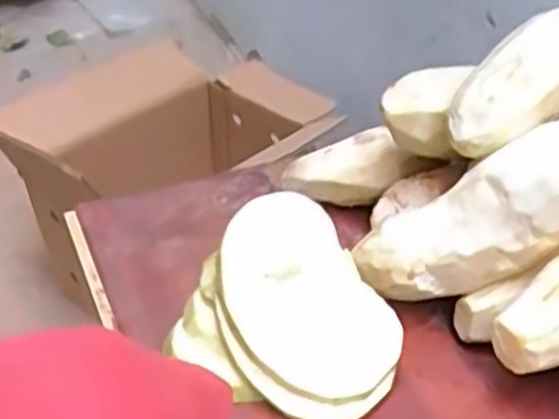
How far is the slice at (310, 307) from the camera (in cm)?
48.0
